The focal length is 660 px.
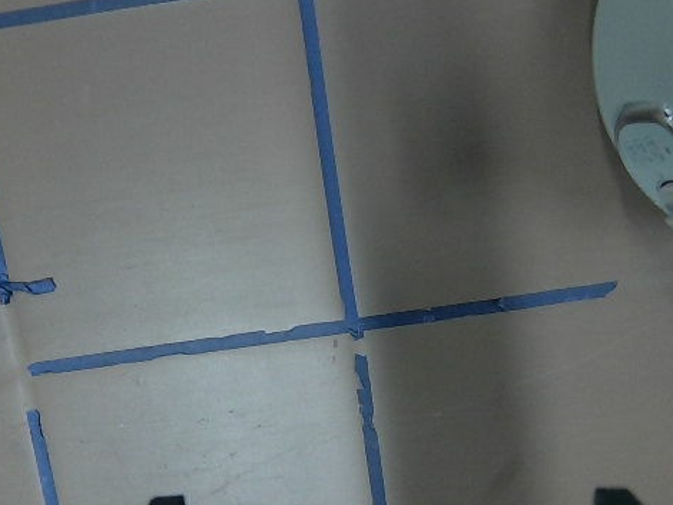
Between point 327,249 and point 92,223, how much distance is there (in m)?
0.17

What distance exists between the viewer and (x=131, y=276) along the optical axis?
1.538ft

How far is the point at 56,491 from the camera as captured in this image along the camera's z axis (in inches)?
19.18

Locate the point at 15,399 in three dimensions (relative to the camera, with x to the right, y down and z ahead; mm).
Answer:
(-234, 107, 479)

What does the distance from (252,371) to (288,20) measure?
9.60 inches

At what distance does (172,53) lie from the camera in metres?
0.45

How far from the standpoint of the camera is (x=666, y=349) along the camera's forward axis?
47.0 cm

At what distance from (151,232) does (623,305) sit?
33.6 cm

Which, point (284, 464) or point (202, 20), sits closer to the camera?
point (202, 20)

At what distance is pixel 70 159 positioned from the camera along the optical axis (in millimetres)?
460

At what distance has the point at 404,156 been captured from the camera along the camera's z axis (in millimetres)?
458

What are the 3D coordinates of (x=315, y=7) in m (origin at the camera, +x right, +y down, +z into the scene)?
(-0.014, -0.163, 0.447)

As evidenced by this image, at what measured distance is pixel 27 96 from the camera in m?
0.46

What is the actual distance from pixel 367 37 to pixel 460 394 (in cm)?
25.7

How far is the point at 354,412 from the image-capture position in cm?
47.9

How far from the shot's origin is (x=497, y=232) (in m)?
0.46

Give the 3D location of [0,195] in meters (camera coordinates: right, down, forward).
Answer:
(-0.234, -0.040, 0.463)

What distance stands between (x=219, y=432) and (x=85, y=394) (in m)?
0.10

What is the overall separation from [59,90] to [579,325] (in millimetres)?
395
